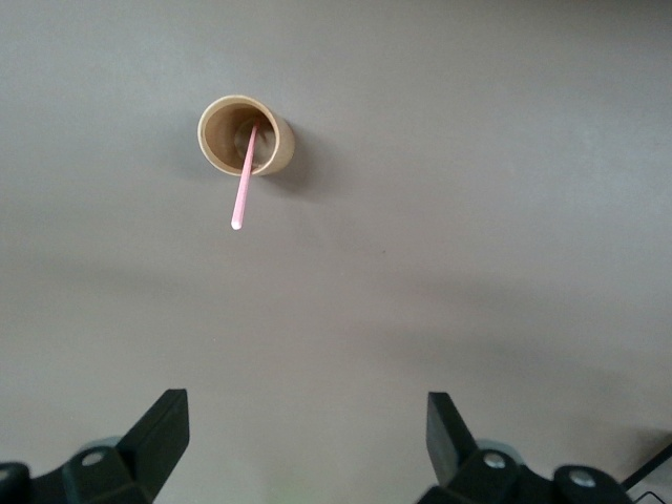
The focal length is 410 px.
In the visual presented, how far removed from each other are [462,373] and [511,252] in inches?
7.36

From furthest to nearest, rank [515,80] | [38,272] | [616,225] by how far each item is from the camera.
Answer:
[38,272], [616,225], [515,80]

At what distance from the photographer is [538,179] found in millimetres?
523

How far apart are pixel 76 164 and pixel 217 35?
0.256 metres

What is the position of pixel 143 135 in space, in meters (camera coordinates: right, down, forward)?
(-0.257, -0.155, 0.531)

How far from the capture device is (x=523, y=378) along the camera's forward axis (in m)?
0.583

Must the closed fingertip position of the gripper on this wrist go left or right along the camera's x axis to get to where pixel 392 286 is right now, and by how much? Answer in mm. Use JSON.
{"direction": "right", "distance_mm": 84}

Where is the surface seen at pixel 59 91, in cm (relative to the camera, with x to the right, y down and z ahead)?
(-36.3, -21.0, 52.2)

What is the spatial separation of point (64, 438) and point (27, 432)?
0.189 ft

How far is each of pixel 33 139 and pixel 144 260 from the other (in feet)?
0.702

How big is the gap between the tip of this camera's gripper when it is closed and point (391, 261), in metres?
0.402

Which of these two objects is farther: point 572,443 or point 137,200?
point 572,443

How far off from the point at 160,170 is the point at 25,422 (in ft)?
1.508

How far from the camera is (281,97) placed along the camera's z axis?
514mm

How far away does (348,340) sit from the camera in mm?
581

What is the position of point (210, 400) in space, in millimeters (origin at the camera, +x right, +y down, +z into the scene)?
(-193, 222, 610)

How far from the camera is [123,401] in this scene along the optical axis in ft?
2.020

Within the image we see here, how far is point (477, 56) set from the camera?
495mm

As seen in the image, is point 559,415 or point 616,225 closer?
point 616,225

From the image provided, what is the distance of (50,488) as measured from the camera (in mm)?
101

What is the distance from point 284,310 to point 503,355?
319 mm

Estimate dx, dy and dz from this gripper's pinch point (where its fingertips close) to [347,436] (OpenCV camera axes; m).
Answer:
(0.023, 0.218, 0.451)

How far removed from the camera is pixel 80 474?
3.95 inches

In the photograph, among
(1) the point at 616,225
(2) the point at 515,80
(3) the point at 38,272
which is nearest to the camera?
(2) the point at 515,80

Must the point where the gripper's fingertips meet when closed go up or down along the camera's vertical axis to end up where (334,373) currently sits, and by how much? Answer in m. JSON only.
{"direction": "down", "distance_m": 0.115}

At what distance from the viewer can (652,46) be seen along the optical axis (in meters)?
0.485
